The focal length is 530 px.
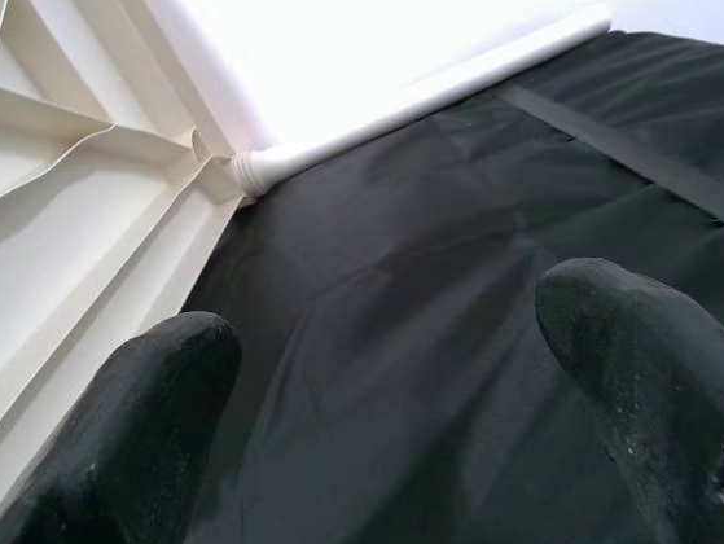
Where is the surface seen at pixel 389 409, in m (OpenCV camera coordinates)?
(0.013, 0.068, 0.262)

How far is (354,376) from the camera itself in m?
0.296

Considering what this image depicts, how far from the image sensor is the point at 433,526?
0.659 feet

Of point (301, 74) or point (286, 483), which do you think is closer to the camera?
point (286, 483)

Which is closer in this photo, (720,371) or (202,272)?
(720,371)

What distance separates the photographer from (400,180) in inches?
19.70

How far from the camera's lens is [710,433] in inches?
2.41

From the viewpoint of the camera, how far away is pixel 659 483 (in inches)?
2.77

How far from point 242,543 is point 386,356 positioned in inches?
4.80

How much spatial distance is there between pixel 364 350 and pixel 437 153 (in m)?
0.272

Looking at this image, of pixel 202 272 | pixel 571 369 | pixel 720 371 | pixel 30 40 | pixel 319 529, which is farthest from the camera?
pixel 202 272

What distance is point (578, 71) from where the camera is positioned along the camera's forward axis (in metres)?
0.545

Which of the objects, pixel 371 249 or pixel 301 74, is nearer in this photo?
pixel 371 249

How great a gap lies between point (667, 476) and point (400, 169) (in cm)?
47.3

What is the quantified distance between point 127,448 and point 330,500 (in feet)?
0.597

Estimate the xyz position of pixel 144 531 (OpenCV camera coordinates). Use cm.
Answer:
(-2.7, 3.2, 6.5)

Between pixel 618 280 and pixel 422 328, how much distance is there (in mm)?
234

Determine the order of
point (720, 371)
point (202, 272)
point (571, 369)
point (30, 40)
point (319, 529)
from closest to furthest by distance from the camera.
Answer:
point (720, 371) → point (571, 369) → point (319, 529) → point (30, 40) → point (202, 272)

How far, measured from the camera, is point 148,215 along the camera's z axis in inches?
16.55

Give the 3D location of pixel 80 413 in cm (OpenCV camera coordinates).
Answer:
(-3.6, 1.8, 6.6)

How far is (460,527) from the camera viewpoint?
19.7 cm

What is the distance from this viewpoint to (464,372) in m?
0.267

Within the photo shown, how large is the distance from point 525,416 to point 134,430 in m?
0.197
